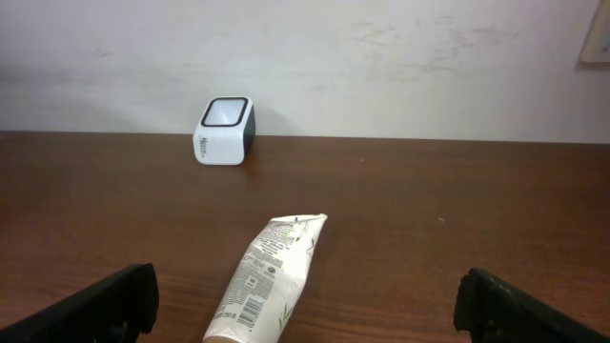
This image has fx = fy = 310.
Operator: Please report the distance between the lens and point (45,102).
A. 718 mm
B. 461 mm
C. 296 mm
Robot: A.
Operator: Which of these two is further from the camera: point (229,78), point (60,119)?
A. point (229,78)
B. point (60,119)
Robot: B.
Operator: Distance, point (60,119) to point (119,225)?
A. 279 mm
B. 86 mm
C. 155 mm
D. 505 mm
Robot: D.
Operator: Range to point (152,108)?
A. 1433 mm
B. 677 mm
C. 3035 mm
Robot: B.
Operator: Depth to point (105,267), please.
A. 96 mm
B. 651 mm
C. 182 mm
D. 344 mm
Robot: D.
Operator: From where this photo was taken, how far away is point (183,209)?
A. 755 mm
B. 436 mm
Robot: B.
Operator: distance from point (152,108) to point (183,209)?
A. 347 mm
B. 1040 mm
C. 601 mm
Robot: A.
